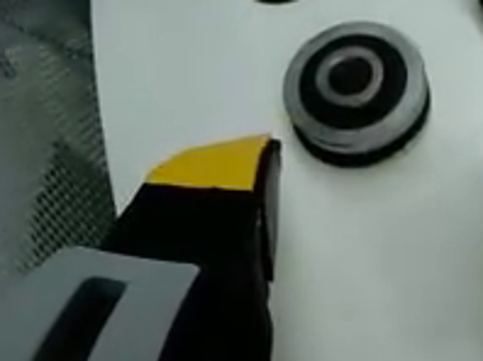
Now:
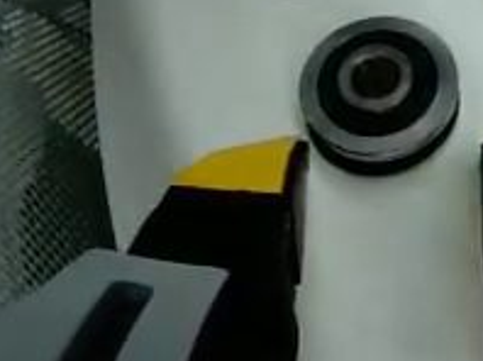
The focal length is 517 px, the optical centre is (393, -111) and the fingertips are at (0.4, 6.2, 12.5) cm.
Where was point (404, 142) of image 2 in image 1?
[378, 134]
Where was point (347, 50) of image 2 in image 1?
[325, 53]
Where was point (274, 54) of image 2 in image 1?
[260, 61]
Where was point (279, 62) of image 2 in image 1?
[265, 68]
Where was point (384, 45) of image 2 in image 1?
[358, 47]
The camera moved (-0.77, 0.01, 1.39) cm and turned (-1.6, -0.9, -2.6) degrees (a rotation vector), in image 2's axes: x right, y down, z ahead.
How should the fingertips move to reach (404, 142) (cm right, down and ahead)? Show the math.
In image 1: (378, 134)
Lens distortion: too large to triangulate
Depth by eye ≈ 11.4 cm
Right of the camera ≈ 0.3 cm
Down from the camera ≈ 6.1 cm
From the fingertips = (right, down, depth) - fingertips = (0.3, 6.1, 11.4) - (0.4, 6.2, 12.5) = (-0.1, -0.1, -1.1) cm
Is that point where the fingertips would close? yes
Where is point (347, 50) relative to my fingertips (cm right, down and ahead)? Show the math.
In image 1: (325, 53)
Lens distortion: too large to triangulate
Depth by eye ≈ 13.3 cm
Right of the camera ≈ -1.2 cm
Down from the camera ≈ 4.3 cm
From the fingertips = (right, down, depth) - fingertips = (-1.2, 4.3, 13.3) - (0.4, 6.2, 12.5) = (-1.6, -1.9, 0.8) cm
Is that point where the fingertips would close? no
